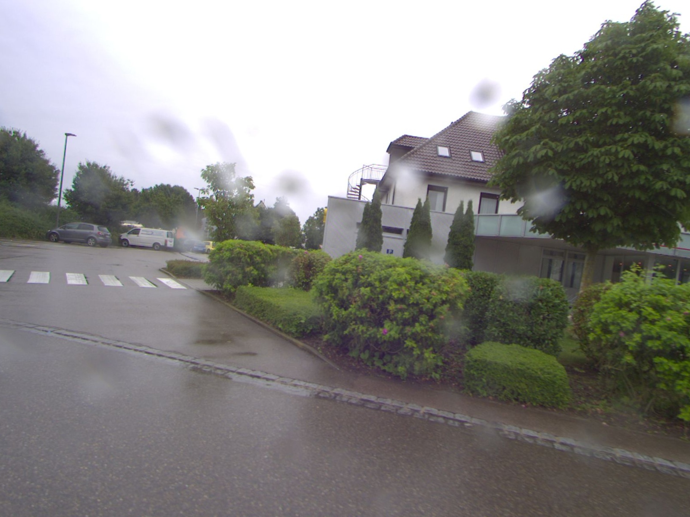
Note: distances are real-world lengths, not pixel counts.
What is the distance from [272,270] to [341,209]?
9690mm

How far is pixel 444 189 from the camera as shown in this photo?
82.7ft

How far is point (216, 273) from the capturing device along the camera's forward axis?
11.8 meters

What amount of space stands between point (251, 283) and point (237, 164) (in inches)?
284

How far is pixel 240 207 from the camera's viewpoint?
16854 millimetres

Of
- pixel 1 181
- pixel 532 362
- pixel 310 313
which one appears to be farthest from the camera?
pixel 1 181

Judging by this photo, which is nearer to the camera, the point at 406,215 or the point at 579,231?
the point at 579,231

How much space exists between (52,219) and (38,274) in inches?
1072

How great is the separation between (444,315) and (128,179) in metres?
42.7

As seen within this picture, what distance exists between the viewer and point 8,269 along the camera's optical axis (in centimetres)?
1202

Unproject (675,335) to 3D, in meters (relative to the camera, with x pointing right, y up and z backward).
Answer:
(3.87, -0.87, -4.84)

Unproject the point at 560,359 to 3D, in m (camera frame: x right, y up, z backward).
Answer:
(3.49, -1.57, -6.72)

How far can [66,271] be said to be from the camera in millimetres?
12914

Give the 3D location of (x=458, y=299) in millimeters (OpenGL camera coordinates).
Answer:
(1628, -571, -6044)

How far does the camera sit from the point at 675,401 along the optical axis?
5245 mm

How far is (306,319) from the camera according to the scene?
7568mm

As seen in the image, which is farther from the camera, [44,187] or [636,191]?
[44,187]

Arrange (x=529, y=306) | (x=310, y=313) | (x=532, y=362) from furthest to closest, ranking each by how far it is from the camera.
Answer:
(x=310, y=313)
(x=529, y=306)
(x=532, y=362)

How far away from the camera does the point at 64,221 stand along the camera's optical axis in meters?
35.2

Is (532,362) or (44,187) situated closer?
(532,362)

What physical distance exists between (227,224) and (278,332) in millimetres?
10251

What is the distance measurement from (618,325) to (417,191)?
2021 centimetres

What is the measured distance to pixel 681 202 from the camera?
326 inches
